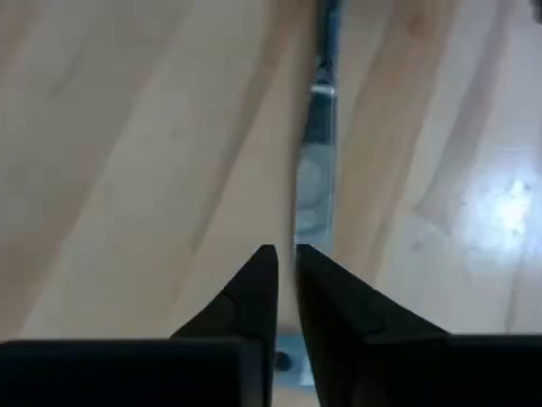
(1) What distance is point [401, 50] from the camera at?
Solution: It's about 20.1 cm away.
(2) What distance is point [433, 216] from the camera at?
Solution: It's about 20.0 cm away.
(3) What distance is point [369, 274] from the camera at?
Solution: It's about 18.1 cm away.
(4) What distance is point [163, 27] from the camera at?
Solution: It's about 15.0 cm away.
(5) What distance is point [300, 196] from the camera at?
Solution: It's about 16.9 cm away.
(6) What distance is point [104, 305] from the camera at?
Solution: It's about 13.4 cm away.
